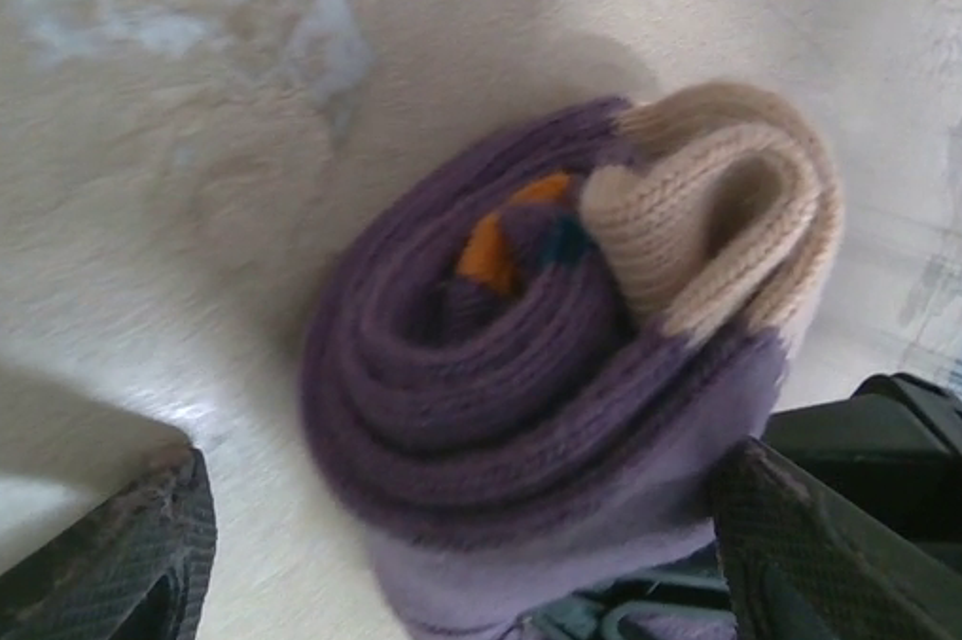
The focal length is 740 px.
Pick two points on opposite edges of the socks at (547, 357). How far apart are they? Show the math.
Physical size ≈ 5.4 cm
Edge pixels: (344, 259), (731, 446)
Size in pixels = √((731 − 344)² + (446 − 259)²) = 430 px
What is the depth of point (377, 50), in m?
0.10
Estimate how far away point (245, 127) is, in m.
0.09
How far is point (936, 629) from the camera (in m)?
0.05
